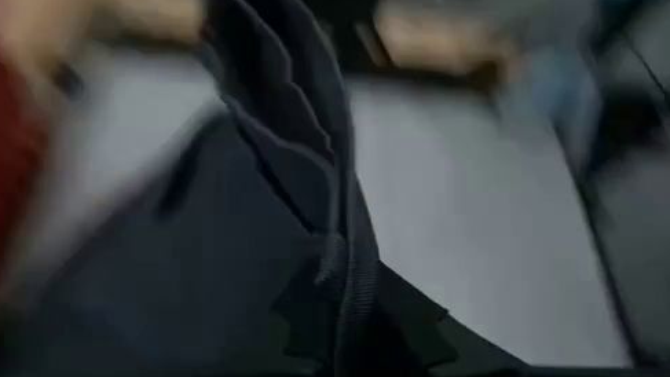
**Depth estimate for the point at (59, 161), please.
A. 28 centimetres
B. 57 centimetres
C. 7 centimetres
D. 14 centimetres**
B

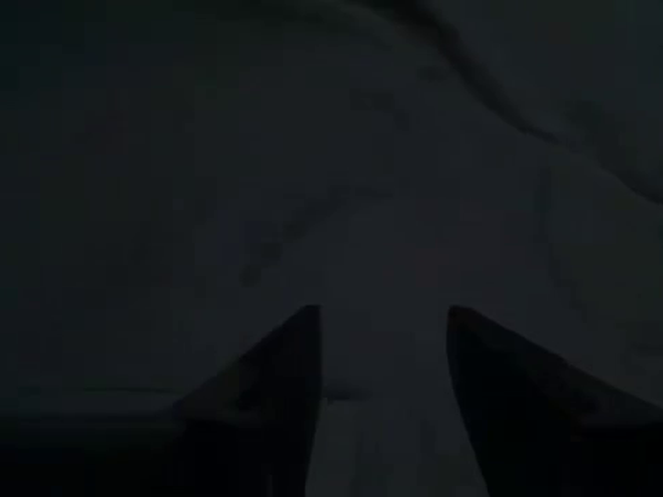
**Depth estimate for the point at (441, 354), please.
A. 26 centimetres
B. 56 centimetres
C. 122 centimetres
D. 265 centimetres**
A

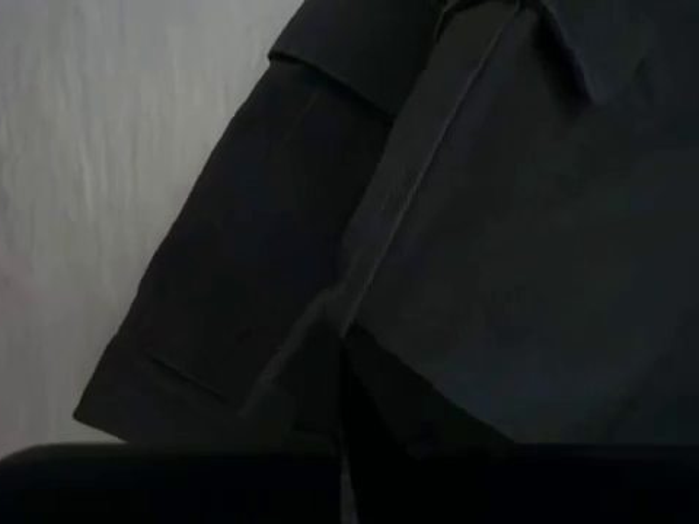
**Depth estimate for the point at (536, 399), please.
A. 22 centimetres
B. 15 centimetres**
A

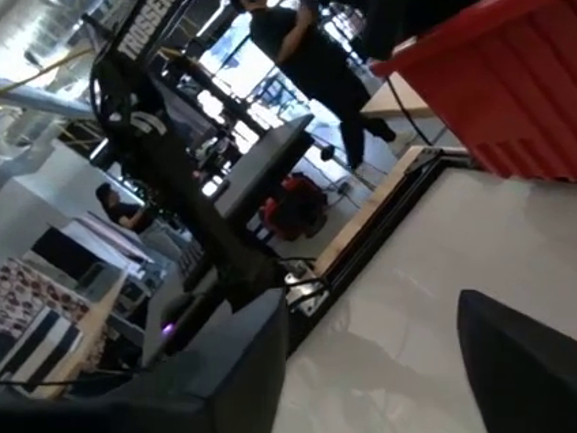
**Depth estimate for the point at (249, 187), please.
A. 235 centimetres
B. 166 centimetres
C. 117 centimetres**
C

